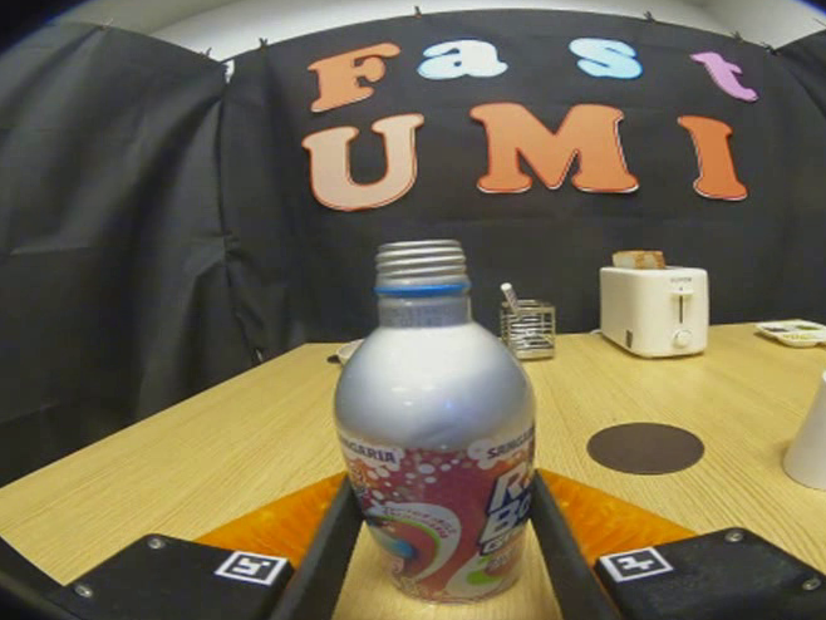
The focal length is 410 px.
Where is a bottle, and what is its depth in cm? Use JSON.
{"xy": [436, 431], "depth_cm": 10.5}
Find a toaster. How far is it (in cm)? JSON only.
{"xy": [654, 309], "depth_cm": 50.1}
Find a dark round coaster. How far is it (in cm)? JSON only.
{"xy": [645, 447], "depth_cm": 28.1}
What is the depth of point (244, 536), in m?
0.095
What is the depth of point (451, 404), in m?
0.106
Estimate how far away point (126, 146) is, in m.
0.655
